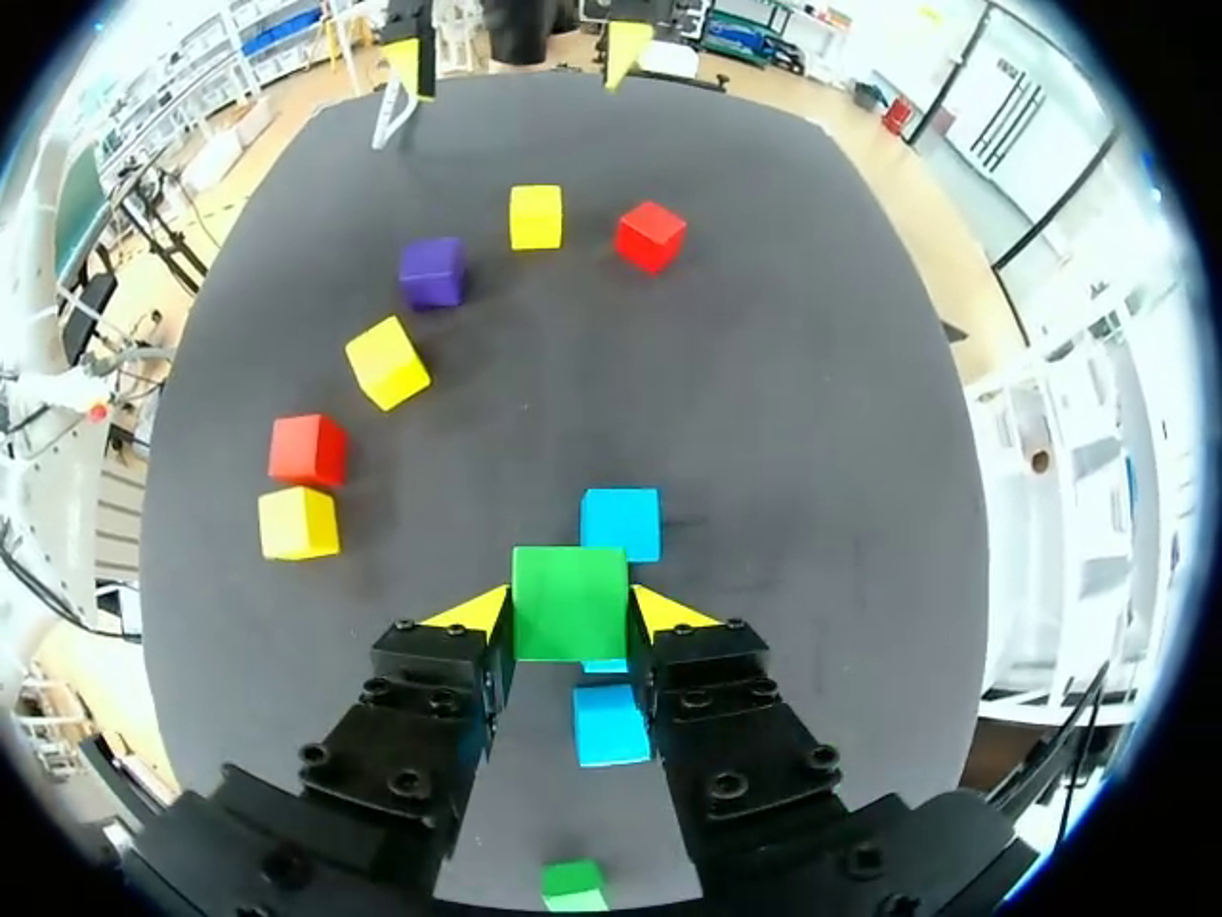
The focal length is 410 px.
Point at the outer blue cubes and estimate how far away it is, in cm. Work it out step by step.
Position in the image: (621, 522)
Edges: (581, 525), (661, 525)
Apparent span = 661 - 581 = 80 px
Physical span ≈ 3.3 cm
Depth = focal length × physical span / apparent span = 410 × 3.3 / 80 = 16.9 cm
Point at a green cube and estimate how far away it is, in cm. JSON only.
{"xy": [569, 602], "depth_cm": 11.2}
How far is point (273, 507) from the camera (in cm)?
14.7
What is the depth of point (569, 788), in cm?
14.8
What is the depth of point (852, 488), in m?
0.20
